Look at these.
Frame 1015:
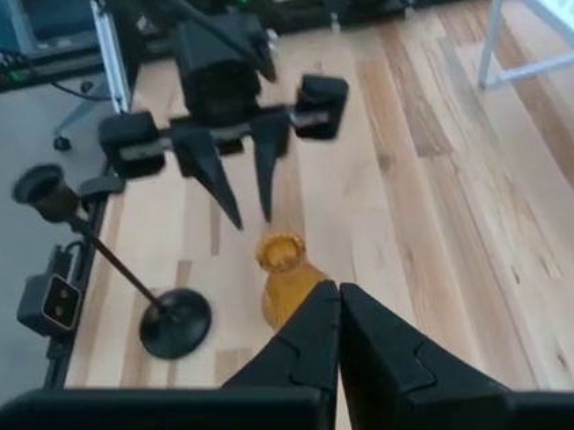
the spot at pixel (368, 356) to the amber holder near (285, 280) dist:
11 inches
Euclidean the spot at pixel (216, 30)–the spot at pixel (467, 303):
12 inches
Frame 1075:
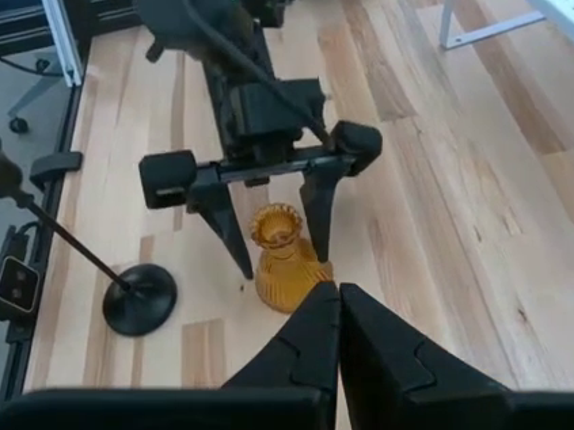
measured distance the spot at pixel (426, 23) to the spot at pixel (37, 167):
20 inches
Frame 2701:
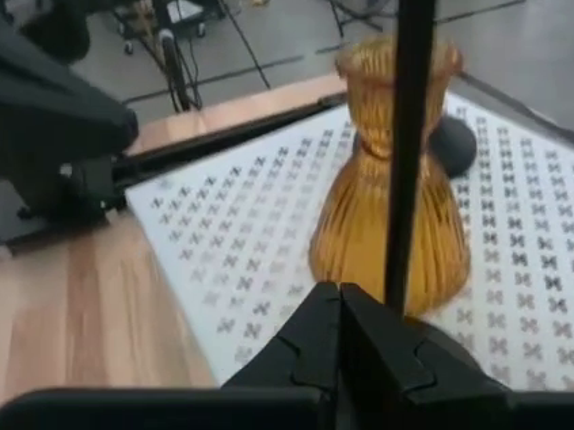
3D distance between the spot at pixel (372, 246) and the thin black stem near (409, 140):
3 inches
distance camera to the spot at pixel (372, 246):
6 inches
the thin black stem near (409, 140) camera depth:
3 inches
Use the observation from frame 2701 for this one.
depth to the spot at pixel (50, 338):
14 inches
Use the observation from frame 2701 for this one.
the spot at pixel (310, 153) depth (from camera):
10 inches
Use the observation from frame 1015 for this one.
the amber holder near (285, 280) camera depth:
14 inches
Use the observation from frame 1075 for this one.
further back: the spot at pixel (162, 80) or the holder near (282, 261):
the spot at pixel (162, 80)
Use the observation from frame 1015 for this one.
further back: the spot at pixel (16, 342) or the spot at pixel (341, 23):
the spot at pixel (16, 342)
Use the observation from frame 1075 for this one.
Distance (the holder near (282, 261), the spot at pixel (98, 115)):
14 inches
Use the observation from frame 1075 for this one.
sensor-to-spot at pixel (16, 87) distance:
83 inches
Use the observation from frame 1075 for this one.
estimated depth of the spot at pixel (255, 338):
15 inches
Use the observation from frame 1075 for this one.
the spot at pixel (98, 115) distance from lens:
22 inches
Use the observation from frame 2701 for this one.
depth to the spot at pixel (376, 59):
5 inches
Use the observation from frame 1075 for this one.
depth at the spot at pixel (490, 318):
14 inches
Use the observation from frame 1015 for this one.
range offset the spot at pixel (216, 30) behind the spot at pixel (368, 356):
9 inches
